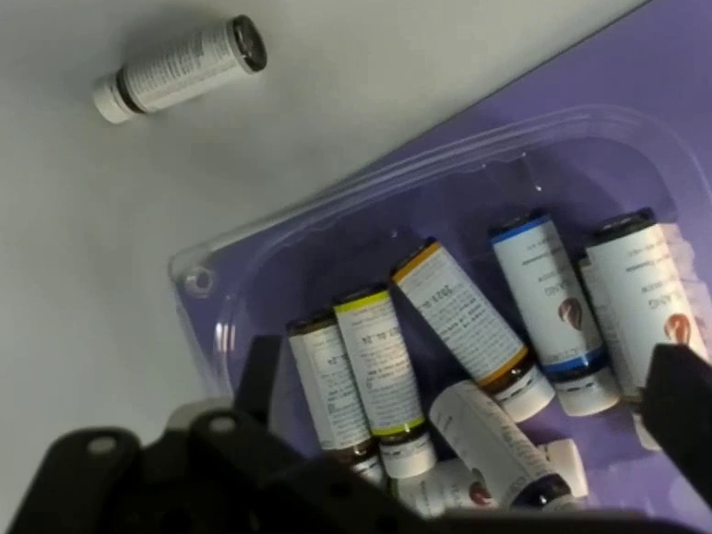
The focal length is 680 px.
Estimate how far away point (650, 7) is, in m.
0.251
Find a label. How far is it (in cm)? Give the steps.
Position in the image: (438, 289)
Endpoints: (414, 258), (507, 372)
Size in pixels = √((507 - 414)² + (372 - 258)²) = 147 px
Physical size ≈ 5.6 cm
Depth = focal length × physical size / size in pixels = 680 × 5.6 / 147 = 25.9 cm
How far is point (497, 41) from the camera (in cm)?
26.9
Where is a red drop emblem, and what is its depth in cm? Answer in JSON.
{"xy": [570, 307], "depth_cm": 24.6}
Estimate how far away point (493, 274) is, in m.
0.277
